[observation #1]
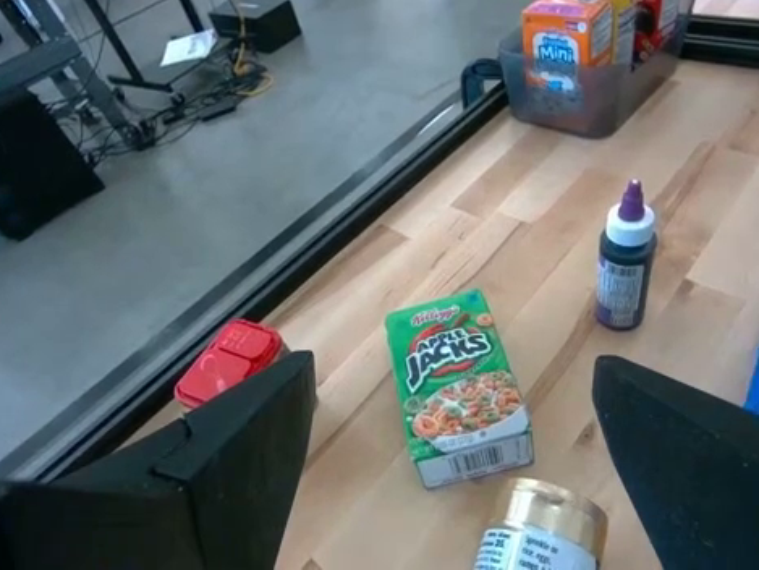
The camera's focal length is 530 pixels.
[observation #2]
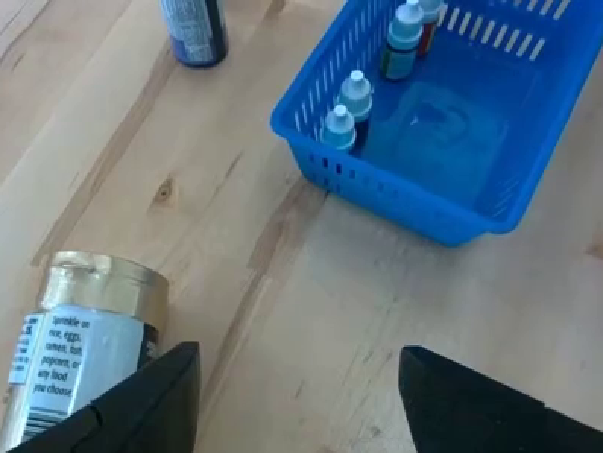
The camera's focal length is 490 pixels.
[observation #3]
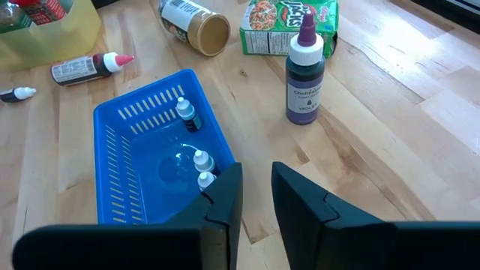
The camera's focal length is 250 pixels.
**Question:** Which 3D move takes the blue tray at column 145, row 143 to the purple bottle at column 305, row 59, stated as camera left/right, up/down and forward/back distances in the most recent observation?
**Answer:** 164mm to the right, then 73mm up, then 87mm back

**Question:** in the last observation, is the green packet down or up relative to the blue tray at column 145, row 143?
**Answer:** up

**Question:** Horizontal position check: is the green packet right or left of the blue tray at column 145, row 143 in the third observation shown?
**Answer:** right

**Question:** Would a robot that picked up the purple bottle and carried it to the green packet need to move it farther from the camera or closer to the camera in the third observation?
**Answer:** farther

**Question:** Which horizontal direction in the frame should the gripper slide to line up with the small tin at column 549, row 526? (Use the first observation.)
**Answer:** right

